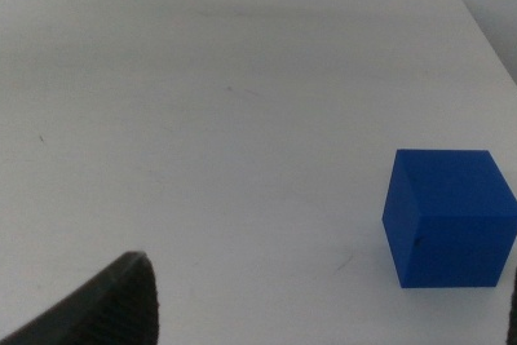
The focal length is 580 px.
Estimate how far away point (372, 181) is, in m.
0.371
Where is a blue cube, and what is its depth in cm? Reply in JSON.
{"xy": [451, 217], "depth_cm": 27.2}
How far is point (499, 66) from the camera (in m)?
0.519
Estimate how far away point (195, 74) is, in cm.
45.4
